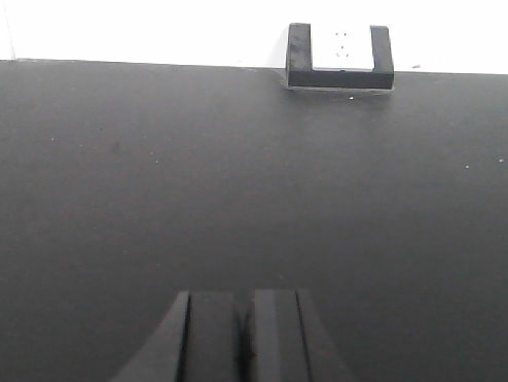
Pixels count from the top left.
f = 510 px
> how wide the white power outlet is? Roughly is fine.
Approx. 85 mm
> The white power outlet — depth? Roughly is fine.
Approx. 724 mm
